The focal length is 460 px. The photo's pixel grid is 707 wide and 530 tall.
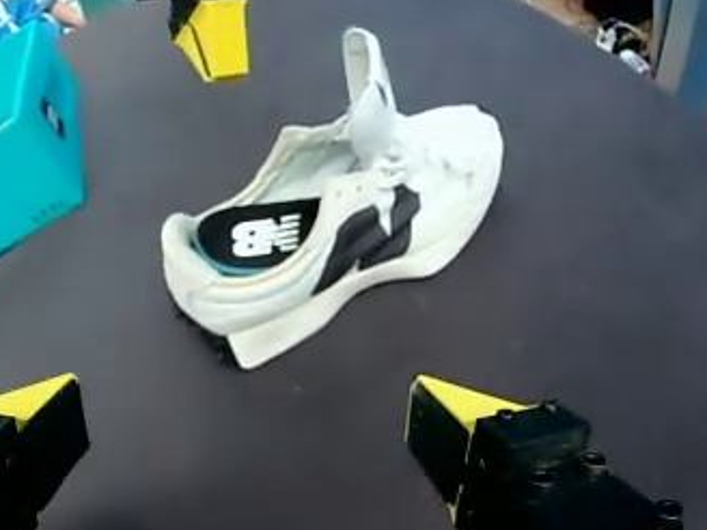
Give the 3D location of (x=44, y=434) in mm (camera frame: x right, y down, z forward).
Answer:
(-59, 36, 71)

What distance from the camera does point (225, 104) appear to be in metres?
0.51

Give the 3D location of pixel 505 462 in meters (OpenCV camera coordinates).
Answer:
(0.029, 0.035, 0.074)

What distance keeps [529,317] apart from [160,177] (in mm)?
389

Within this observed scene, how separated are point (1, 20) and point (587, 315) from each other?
5.048 ft

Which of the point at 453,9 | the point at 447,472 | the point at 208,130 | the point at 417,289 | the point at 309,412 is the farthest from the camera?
the point at 453,9

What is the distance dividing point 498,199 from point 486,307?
0.333 ft

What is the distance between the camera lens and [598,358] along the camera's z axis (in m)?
0.29

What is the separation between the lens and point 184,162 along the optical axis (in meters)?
0.46

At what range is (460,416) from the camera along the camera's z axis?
0.09 meters

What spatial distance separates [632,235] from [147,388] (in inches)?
16.47

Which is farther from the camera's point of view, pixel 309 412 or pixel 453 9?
pixel 453 9

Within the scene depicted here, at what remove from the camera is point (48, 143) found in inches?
15.93

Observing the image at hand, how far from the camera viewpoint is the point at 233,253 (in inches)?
10.98

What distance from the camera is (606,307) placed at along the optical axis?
0.31m

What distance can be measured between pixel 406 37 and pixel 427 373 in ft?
1.38

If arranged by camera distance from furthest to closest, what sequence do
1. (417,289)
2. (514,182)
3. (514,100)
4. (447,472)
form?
(514,100) > (514,182) > (417,289) > (447,472)

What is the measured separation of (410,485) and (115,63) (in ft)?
2.44

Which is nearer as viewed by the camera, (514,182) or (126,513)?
(126,513)

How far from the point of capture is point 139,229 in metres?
0.42

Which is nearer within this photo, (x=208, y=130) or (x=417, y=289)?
(x=417, y=289)

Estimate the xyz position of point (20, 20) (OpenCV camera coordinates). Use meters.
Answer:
(-1.003, -0.756, 0.980)

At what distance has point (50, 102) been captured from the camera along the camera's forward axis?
457mm
